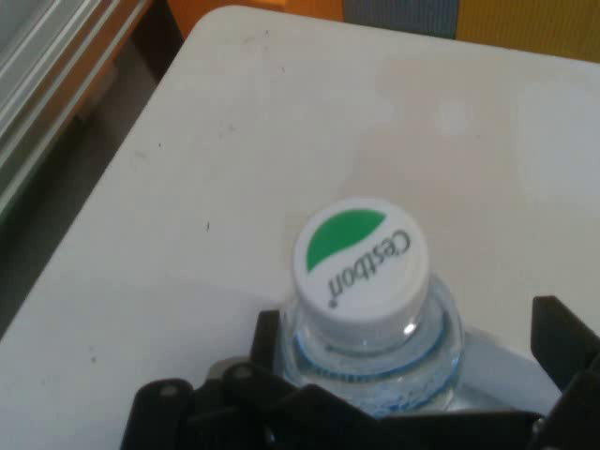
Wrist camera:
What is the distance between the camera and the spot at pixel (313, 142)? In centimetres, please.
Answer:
38.7cm
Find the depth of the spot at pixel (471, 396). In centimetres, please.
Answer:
28.8cm
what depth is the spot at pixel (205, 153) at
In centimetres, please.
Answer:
39.6cm
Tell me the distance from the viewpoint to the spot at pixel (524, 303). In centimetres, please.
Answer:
31.3cm
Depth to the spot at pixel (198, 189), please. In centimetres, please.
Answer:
38.1cm
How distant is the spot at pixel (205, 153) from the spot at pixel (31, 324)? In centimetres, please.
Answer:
15.5cm
